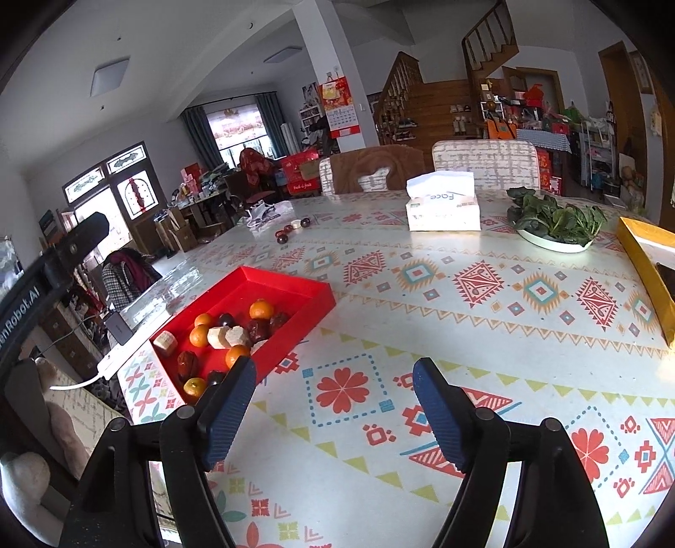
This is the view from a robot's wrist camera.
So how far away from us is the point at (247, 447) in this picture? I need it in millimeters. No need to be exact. 209
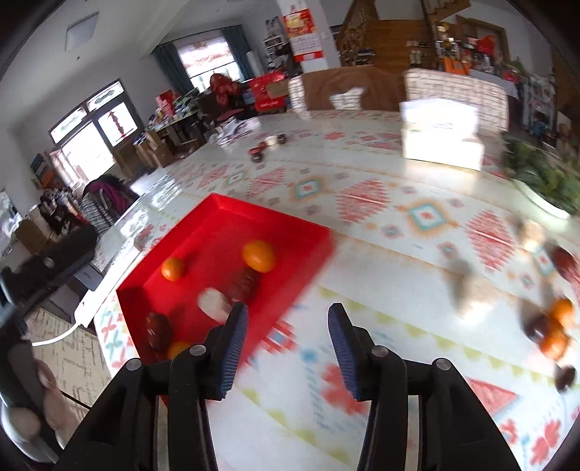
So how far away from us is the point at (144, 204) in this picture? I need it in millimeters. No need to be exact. 559
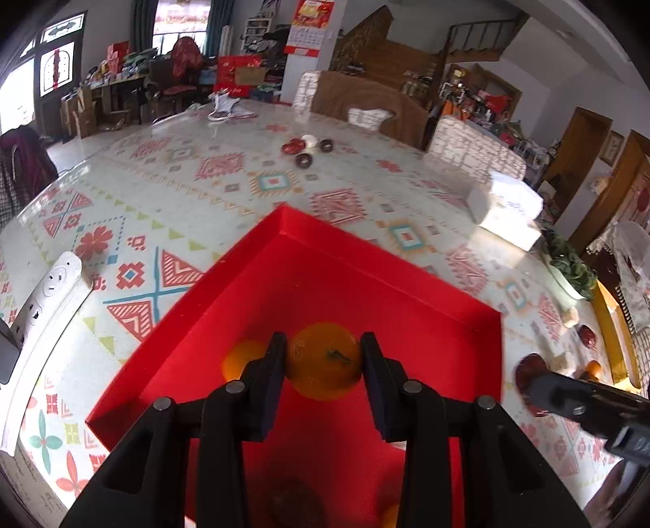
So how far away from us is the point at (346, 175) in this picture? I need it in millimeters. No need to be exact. 362
